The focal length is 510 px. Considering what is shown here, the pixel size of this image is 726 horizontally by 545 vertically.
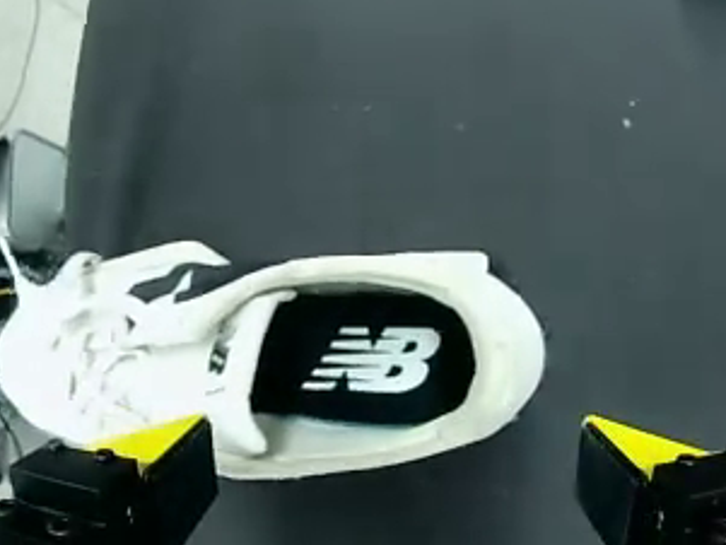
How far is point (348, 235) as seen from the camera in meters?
0.267

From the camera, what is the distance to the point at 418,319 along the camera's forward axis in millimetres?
218

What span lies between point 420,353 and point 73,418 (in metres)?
0.163

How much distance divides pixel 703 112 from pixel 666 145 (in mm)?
38

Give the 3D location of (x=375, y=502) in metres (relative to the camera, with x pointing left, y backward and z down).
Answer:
(-0.005, -0.257, 0.125)

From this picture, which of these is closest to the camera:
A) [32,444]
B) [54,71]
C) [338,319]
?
[338,319]

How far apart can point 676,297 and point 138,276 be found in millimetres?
278

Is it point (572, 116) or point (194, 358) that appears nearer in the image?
point (194, 358)

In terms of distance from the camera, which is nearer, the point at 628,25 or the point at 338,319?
the point at 338,319

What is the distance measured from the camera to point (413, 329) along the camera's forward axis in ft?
0.715

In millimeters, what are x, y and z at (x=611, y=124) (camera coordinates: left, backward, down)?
(-138, -252, -82)

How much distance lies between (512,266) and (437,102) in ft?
0.319

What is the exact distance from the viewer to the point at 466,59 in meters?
0.264

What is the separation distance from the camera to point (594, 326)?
247 mm

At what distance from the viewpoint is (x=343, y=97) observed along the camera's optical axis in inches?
10.70

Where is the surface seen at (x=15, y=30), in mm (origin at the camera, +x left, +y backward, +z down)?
(1113, -1199, -734)

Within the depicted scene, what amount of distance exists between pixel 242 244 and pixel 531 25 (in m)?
0.208

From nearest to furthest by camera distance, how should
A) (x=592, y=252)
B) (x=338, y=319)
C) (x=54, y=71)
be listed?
1. (x=338, y=319)
2. (x=592, y=252)
3. (x=54, y=71)

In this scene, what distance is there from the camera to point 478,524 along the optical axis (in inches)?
9.80

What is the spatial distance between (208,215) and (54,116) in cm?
119.8

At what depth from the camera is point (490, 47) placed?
0.263 metres

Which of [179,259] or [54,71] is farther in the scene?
[54,71]

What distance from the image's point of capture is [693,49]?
0.246 meters
